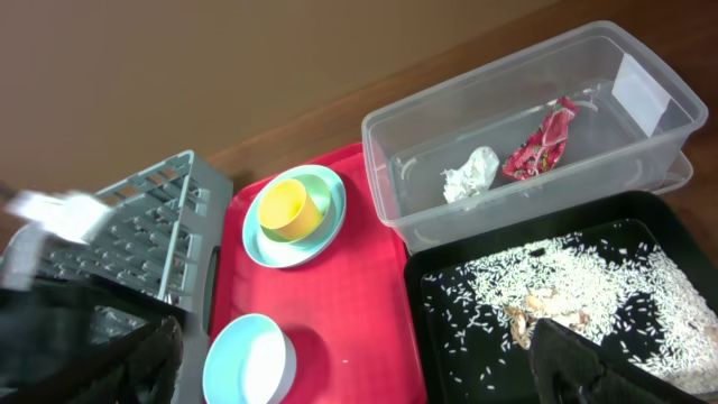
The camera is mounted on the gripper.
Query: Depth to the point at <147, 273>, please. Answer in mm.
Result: 645
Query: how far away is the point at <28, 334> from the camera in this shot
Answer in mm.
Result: 201
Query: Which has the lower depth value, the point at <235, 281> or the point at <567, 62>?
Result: point at <567, 62>
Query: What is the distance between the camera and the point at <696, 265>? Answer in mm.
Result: 329
